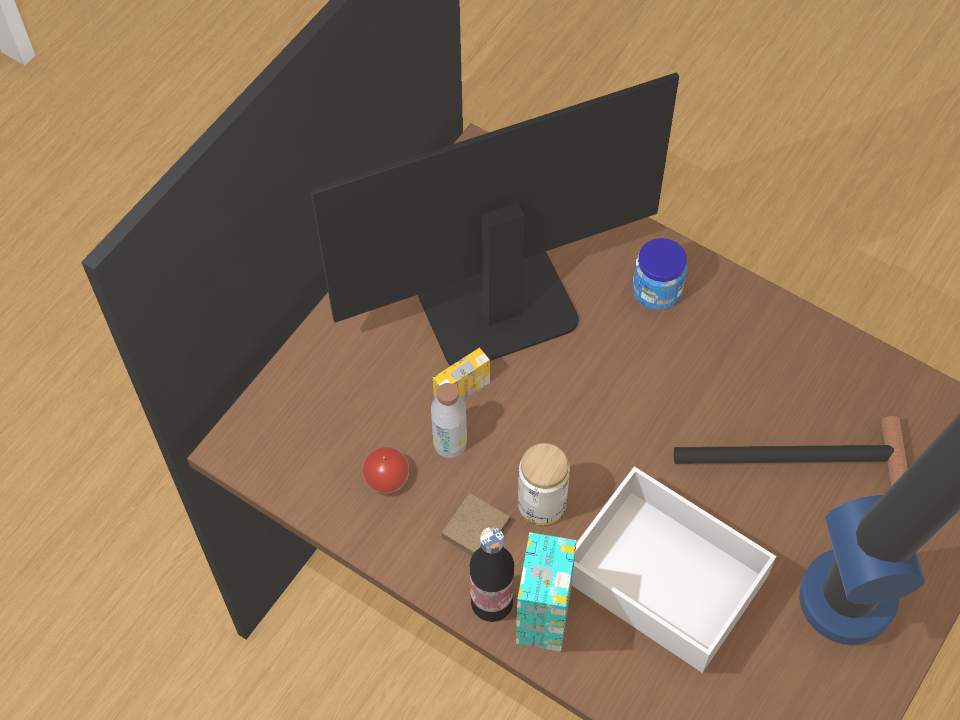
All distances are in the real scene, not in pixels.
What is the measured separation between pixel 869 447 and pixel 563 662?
56.1 centimetres

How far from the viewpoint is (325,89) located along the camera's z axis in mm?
2160

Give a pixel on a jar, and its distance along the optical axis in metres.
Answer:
(543, 484), 2.139 metres

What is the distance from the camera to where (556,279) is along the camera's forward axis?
2455 mm

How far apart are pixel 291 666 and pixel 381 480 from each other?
906 mm

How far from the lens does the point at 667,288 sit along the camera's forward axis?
2378 millimetres

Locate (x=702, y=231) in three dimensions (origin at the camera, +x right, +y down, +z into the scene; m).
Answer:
(0.504, -0.291, 3.504)

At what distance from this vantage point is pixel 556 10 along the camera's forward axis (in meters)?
3.833

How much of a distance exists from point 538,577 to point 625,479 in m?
0.252

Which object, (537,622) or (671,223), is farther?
(671,223)

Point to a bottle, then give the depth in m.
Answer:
(492, 577), 2.054 m

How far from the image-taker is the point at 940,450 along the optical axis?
1.793 metres

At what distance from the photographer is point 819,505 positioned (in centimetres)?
227.0

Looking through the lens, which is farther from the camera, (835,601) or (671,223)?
(671,223)

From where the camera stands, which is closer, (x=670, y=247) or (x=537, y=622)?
(x=537, y=622)

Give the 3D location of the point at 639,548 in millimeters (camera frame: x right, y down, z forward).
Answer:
(230, 272, 2235)

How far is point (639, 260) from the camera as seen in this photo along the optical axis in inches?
93.37

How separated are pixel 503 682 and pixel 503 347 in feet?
2.871

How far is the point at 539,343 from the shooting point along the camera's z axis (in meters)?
2.406
